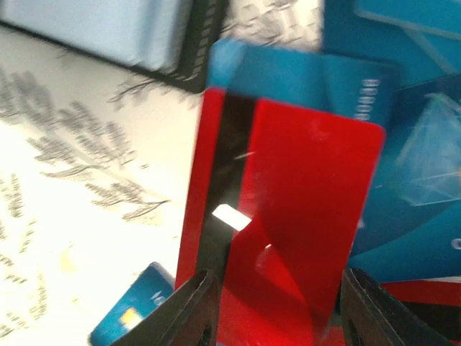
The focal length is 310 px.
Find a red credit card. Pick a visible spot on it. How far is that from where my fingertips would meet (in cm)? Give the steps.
Where the fingertips would meet: at (283, 285), depth ≈ 9.5 cm
Red credit card: at (285, 158), depth ≈ 8.9 cm
Ahead = object depth - fingertip depth = 8.9 - 9.5 = -0.6 cm
Right of the fingertips ≈ 0.0 cm
Down from the fingertips ≈ -3.9 cm
Total distance = √(ahead² + right² + down²) = √((-0.6)² + 0.0² + (-3.9)²) = 3.9 cm
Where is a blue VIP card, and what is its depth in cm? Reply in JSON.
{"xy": [151, 288], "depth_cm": 11.9}
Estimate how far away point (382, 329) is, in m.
0.06
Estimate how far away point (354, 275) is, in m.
0.09
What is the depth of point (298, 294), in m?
0.09
